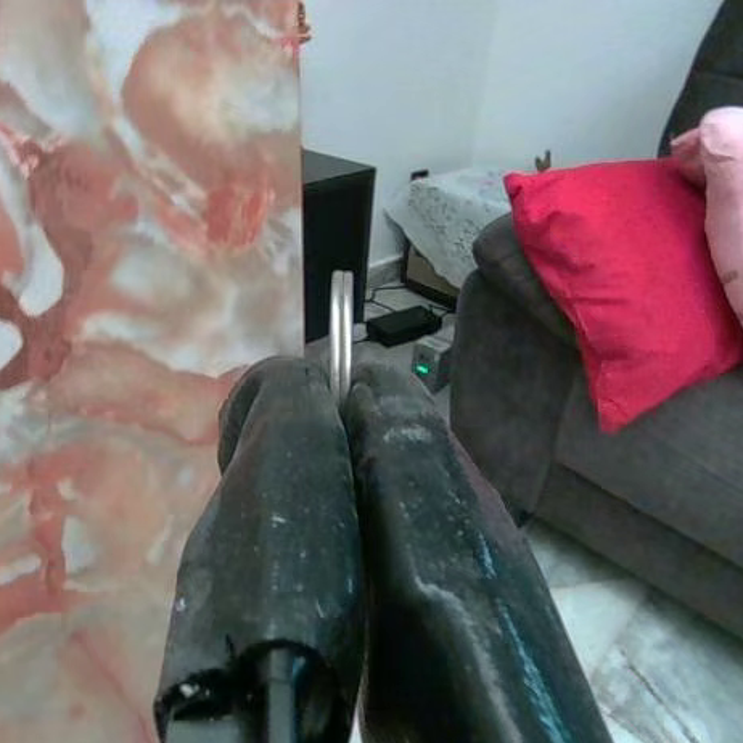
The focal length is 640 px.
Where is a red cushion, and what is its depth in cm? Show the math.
Location: (589, 266)
Opposite edges: (586, 166), (685, 386)
Size in the image = √((685 − 586)² + (386 − 166)²) = 241 px
Real size ≈ 29.1 cm
Depth = focal length × real size ÷ size in the image = 640 × 29.1 ÷ 241 = 77.3 cm
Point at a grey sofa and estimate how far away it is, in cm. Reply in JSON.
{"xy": [647, 468], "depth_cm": 77.2}
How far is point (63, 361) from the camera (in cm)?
28.4
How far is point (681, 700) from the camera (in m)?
0.818
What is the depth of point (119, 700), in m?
0.414
